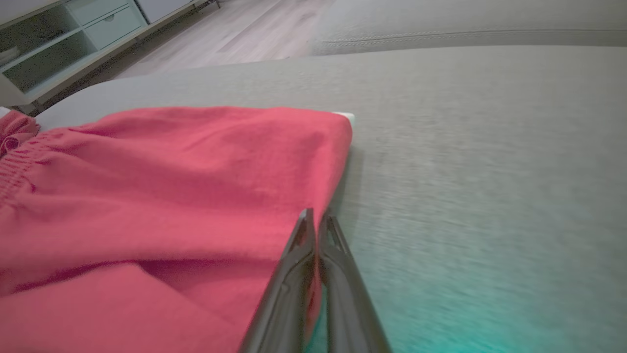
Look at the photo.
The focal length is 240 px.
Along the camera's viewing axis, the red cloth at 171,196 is 5 inches out.
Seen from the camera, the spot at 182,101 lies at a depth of 9 inches.
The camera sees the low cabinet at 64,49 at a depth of 57 inches.
